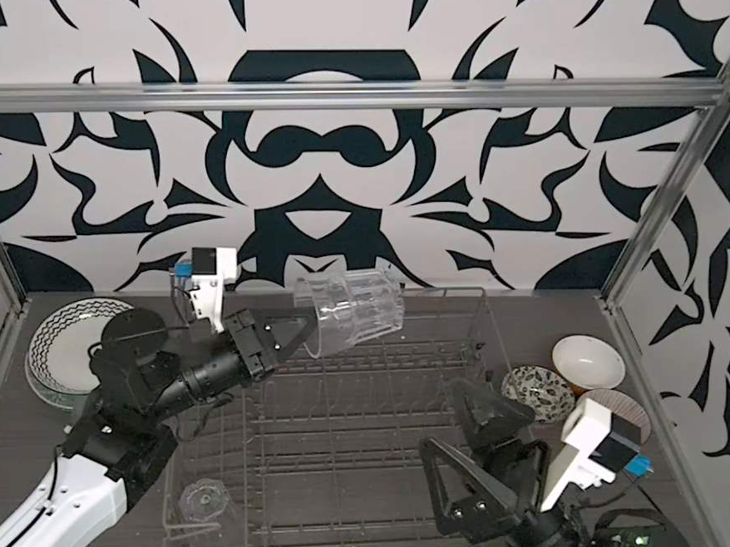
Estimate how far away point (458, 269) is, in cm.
123.5
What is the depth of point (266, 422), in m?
0.99
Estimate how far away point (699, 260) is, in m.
1.03
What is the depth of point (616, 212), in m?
1.14
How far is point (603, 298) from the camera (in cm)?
126.5
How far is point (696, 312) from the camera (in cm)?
103.7
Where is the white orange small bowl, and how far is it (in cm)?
(579, 358), 109.0 cm
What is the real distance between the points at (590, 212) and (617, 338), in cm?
24.9
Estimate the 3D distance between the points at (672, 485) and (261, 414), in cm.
65.2
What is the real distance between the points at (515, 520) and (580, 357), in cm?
72.0
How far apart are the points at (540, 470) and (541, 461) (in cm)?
1.4
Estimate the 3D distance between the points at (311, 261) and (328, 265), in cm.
3.5
